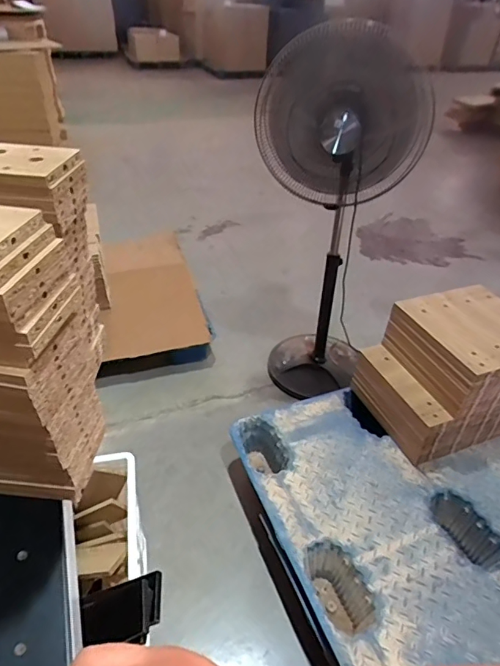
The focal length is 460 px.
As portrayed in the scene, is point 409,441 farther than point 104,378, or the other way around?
point 104,378

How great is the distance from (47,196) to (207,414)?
1.366m

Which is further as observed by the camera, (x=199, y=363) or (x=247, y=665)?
(x=199, y=363)

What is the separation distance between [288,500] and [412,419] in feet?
1.401

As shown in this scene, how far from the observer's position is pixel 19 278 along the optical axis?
33.9 centimetres

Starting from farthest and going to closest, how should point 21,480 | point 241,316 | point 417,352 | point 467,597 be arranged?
point 241,316
point 417,352
point 467,597
point 21,480

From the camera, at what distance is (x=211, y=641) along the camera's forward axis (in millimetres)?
1196

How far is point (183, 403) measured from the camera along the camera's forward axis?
184.7cm

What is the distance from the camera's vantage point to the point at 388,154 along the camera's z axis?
44.51 inches

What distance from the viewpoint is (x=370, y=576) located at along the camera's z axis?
1.163 metres

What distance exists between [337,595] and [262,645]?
0.233m

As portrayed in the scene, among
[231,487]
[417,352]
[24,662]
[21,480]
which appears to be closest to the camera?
[24,662]

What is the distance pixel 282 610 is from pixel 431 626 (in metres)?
0.390

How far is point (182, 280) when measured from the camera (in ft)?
6.927

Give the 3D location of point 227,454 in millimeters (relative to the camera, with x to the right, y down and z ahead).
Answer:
(-80, 426, 1619)

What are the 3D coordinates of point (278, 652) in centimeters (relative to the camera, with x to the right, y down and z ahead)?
(7.3, 82.0, 119.0)

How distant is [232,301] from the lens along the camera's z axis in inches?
87.73

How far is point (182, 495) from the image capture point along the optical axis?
1492mm

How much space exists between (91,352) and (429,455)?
1.154 metres

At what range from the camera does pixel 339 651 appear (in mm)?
1030

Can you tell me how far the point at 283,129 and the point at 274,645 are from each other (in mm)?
1355

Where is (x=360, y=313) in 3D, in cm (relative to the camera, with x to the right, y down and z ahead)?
(50.1, -9.0, 209.3)

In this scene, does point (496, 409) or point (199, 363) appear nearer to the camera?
point (496, 409)
